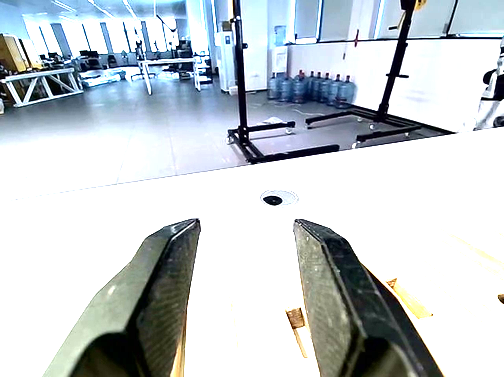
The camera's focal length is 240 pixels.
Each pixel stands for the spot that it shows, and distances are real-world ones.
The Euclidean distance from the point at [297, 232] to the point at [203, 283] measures sixteen centimetres.
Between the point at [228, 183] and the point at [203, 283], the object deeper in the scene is the point at [228, 183].
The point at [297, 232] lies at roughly ten centimetres from the camera.
